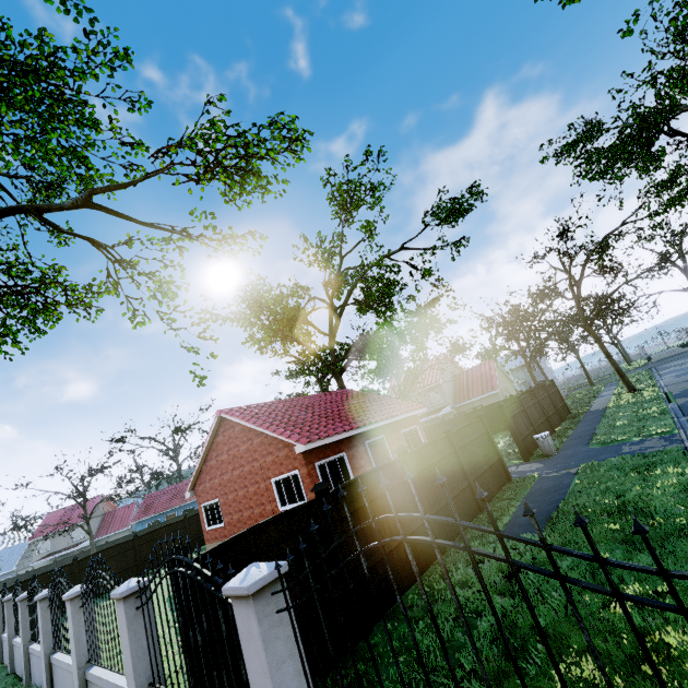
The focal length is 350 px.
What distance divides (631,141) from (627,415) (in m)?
29.3

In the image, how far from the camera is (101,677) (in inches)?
230

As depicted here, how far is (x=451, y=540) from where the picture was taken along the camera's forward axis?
8.84 m

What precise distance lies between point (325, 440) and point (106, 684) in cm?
997

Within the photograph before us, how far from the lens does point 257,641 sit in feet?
9.48

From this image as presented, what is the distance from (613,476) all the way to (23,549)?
78.2 m

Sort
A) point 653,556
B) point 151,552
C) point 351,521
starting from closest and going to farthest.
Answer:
point 653,556
point 351,521
point 151,552

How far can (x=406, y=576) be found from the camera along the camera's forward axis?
727cm

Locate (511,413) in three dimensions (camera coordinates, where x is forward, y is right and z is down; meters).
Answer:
(15.90, 7.61, 3.16)

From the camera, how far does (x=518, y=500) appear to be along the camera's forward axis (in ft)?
34.3

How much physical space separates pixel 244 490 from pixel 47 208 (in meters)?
14.8

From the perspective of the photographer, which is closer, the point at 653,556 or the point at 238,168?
the point at 653,556

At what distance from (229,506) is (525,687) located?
19000 mm

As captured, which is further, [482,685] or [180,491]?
[180,491]

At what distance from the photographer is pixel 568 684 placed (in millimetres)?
3690

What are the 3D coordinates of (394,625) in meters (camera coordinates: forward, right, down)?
(5.92, 0.85, 4.75)

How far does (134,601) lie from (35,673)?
345 inches

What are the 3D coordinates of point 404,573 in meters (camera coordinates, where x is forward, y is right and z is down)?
(7.26, 1.25, 4.76)

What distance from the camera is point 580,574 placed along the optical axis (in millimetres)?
5919

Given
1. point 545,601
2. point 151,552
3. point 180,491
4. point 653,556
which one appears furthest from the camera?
point 180,491

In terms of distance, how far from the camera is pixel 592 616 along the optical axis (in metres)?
4.72

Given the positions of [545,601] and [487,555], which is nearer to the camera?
[487,555]

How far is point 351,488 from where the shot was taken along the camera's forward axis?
7244 mm
